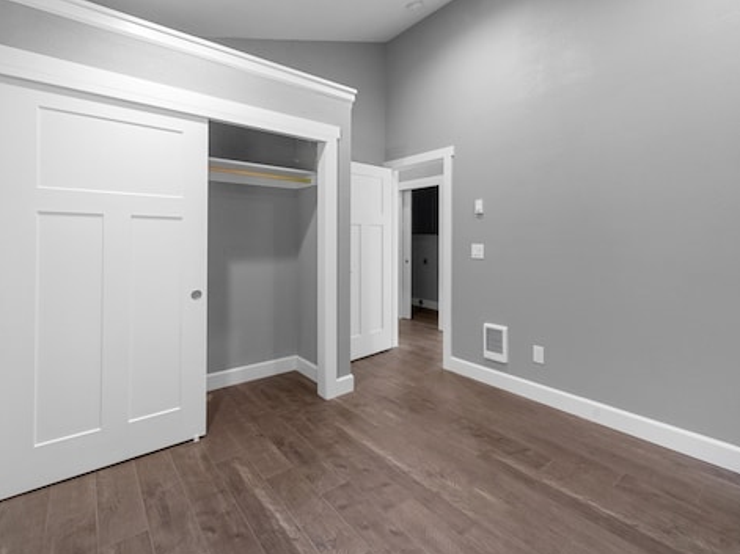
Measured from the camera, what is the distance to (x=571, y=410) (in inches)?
109

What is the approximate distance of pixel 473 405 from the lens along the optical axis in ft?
9.70

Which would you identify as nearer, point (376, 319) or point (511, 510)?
point (511, 510)

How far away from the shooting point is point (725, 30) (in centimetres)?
191

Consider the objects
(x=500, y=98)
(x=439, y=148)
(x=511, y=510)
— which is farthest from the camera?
(x=439, y=148)

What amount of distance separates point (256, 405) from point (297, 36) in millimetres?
3354

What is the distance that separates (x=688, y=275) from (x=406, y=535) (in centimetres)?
212

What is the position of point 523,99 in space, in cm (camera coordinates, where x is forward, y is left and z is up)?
(293, -125, 144)

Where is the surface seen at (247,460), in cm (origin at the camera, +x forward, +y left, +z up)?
(231, 68, -104)

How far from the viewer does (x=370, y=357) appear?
4.22 meters

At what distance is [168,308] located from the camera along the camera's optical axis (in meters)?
2.42

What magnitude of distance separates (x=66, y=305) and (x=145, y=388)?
62 centimetres

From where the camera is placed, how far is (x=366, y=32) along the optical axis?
3.89 metres

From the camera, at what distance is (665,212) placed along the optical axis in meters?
2.22

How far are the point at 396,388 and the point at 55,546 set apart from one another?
2.21 meters

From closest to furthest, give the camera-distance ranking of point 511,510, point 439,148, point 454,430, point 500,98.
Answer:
point 511,510
point 454,430
point 500,98
point 439,148

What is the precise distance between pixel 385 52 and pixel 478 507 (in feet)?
14.6

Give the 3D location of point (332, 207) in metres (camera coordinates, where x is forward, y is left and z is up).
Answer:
(3.05, 0.28, 0.56)

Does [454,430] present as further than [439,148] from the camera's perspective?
No

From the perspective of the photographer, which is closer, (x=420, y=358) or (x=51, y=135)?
(x=51, y=135)

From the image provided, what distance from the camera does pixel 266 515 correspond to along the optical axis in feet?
6.08

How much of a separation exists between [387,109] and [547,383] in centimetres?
330

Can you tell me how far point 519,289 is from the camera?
10.1 ft
